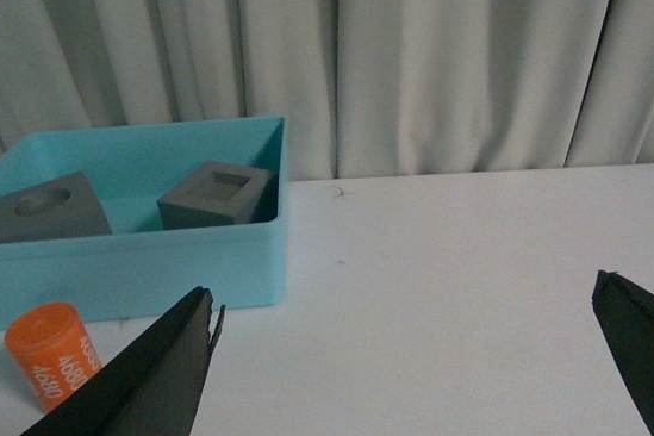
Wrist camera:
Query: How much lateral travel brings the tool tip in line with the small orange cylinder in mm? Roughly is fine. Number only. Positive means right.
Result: -214
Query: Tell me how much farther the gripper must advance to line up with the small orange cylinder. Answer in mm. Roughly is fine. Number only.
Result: 150
